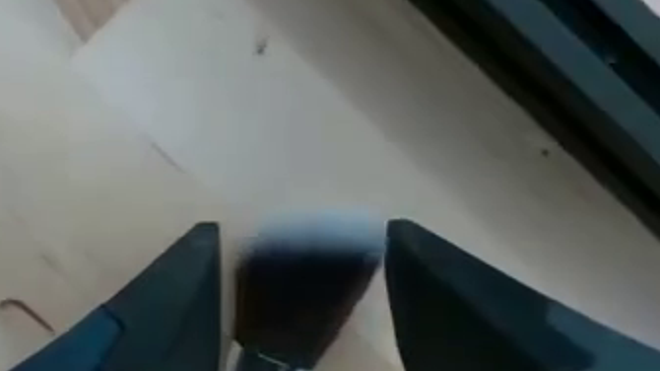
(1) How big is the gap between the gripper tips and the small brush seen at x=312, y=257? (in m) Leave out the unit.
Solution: 0.002
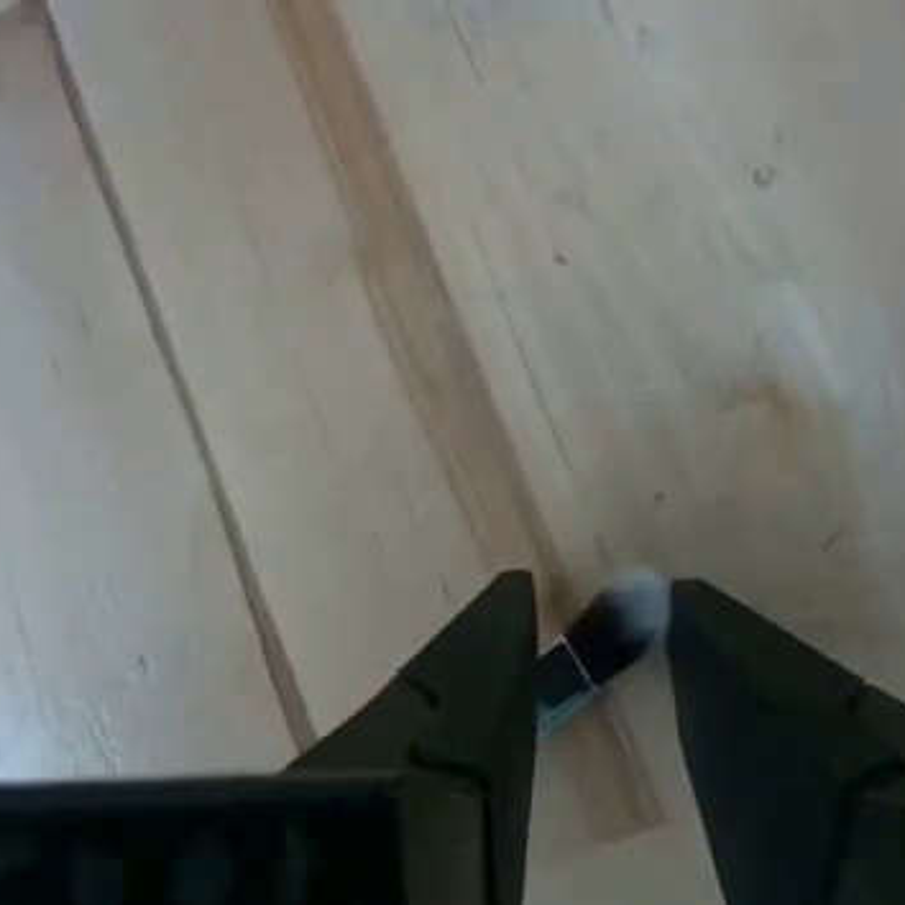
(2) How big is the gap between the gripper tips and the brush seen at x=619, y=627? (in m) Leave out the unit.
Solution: 0.003
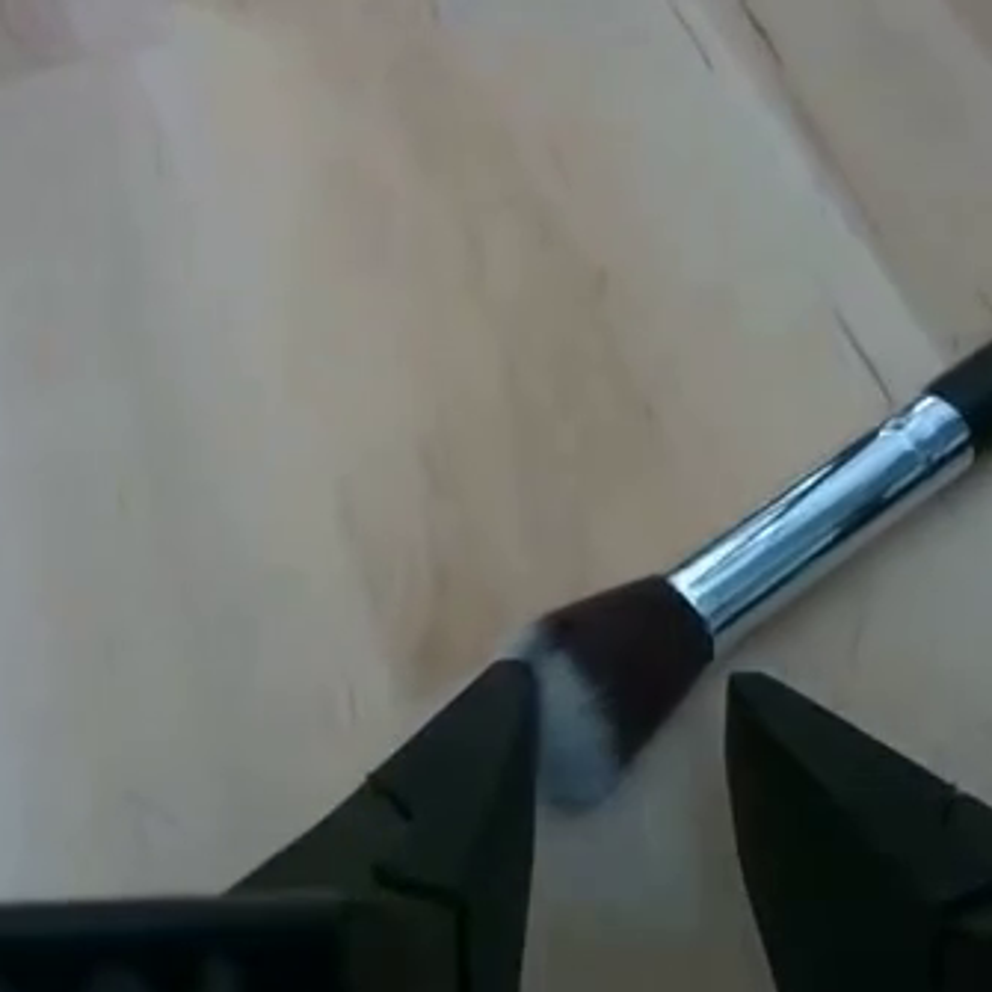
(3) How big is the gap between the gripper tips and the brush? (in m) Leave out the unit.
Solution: 0.007
